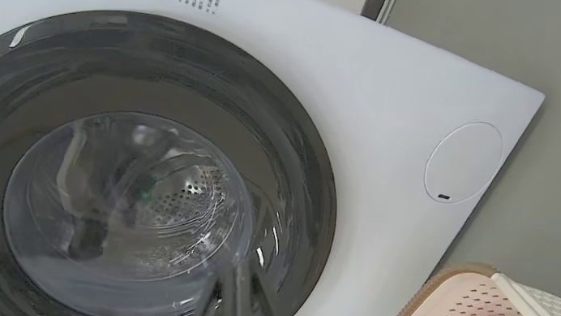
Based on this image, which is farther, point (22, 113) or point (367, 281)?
point (367, 281)

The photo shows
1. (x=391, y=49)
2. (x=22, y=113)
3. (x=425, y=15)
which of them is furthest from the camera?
(x=425, y=15)

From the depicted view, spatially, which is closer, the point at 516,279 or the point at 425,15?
the point at 516,279

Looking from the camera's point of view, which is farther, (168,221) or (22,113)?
(168,221)

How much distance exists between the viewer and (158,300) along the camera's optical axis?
1.841ft

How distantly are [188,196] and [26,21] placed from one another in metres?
0.265

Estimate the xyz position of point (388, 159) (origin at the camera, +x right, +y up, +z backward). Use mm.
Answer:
(144, -4, -566)

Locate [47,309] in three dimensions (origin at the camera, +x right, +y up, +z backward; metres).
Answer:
(-0.321, -0.203, -0.490)

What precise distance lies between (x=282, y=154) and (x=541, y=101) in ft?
1.211

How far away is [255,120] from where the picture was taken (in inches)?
18.83

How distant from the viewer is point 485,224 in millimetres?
620

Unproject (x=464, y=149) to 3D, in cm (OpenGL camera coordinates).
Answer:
(25.4, 0.9, -59.7)

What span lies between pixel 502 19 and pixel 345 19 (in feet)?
1.197

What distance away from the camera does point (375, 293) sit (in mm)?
649

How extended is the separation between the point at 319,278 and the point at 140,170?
311mm

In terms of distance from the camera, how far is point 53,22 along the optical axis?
1.251 ft

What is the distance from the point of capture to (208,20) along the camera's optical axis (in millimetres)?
438

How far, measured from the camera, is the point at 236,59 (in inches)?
17.56

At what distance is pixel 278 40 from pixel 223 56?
0.221ft

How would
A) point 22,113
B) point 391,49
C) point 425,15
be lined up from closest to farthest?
point 22,113
point 391,49
point 425,15

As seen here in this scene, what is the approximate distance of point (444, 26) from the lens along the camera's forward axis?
85.3 centimetres

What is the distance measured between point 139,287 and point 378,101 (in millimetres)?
419

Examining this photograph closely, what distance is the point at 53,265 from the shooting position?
0.497m
